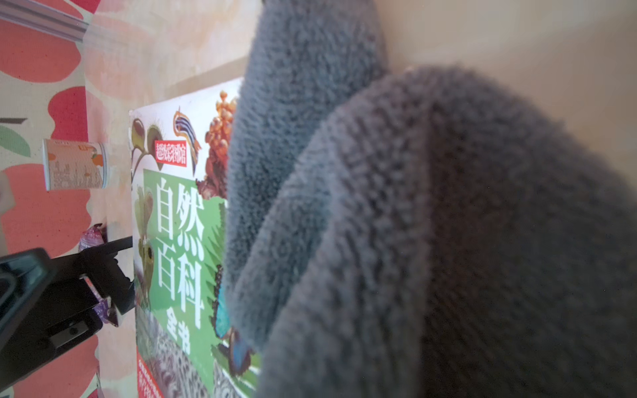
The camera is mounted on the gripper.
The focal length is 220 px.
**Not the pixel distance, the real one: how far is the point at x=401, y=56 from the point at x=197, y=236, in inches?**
Around 5 inches, point to point.

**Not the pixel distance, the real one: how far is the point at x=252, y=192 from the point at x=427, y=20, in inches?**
Around 3 inches, point to point.

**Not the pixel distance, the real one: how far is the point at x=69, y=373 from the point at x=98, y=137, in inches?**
Around 20 inches, point to point.

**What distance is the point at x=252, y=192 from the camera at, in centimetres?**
Approximately 7 centimetres.

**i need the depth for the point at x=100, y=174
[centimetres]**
37 centimetres.

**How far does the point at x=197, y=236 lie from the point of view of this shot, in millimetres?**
Around 121 millimetres.

